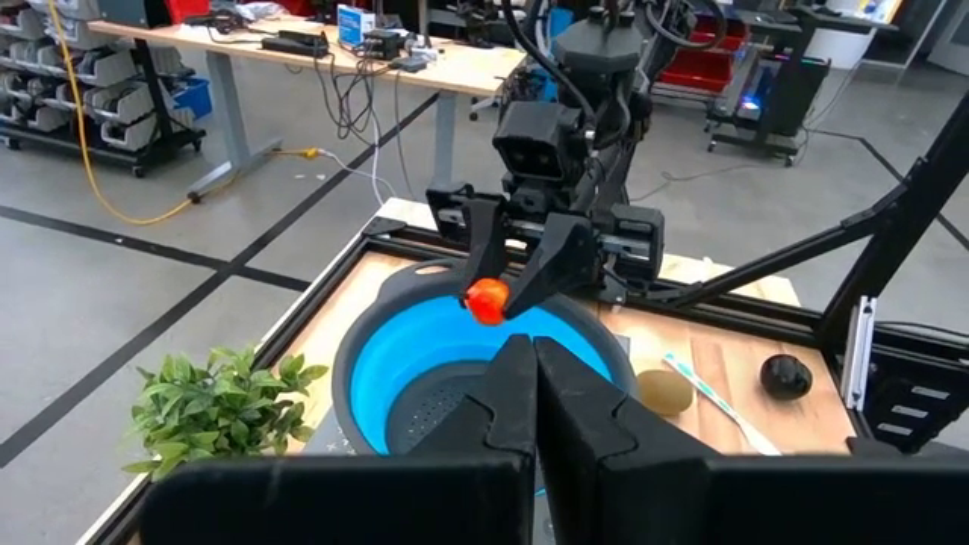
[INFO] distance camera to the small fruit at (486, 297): 314 mm.
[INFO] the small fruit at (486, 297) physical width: 25 mm.
